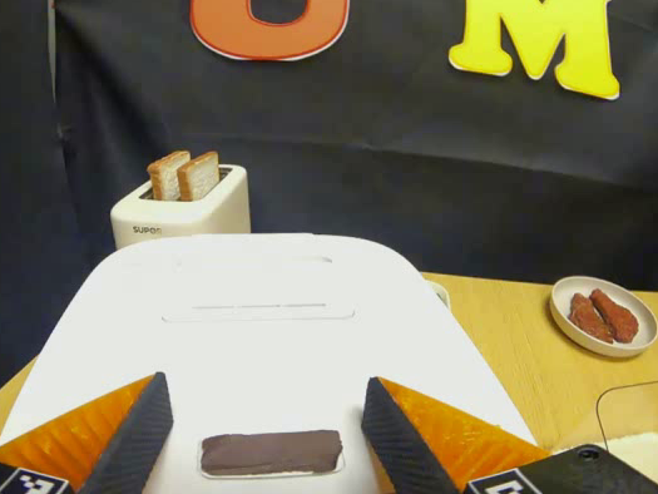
Q1. Calculate the distance from pixel x=80, y=484 to pixel x=405, y=40. (in cm)
A1. approximately 70.7 centimeters

Q2. What's the depth of pixel x=327, y=487 in this frame (cm)?
A2. approximately 12.7 centimeters

Q3. Find the distance between pixel x=349, y=39 and the camera. (in cm)
A3. approximately 57.7 centimeters

Q4. Between pixel x=458, y=179 and pixel x=80, y=484, which is nearer the lens?
A4. pixel x=80, y=484

Q5. What is the distance between the camera and pixel x=405, y=40 (cm)?
A5. approximately 57.5 centimeters

Q6. How far is pixel x=349, y=39 located from pixel x=327, y=487 (cm)?
A6. approximately 66.5 centimeters

Q7. Depth estimate for pixel x=228, y=173, please. (in cm)
A7. approximately 54.7 centimeters

Q8. Say the depth of pixel x=29, y=68. (in cm)
A8. approximately 50.9 centimeters

